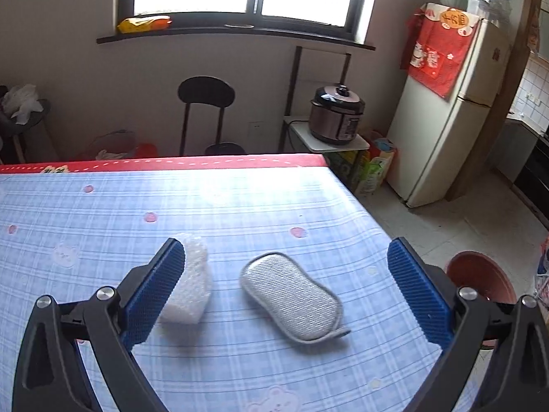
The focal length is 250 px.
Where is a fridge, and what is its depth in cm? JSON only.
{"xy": [434, 132], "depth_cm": 136.7}
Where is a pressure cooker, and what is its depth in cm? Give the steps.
Location: (338, 109)
Edges: (311, 106), (359, 121)
Apparent size = √((359 - 311)² + (121 - 106)²) = 50 px
Actual size ≈ 25.1 cm
Distance from the camera = focal length · actual size / apparent size = 250 · 25.1 / 50 = 125.5 cm
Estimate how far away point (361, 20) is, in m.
1.38
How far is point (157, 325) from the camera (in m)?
0.26
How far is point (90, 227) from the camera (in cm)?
35.2
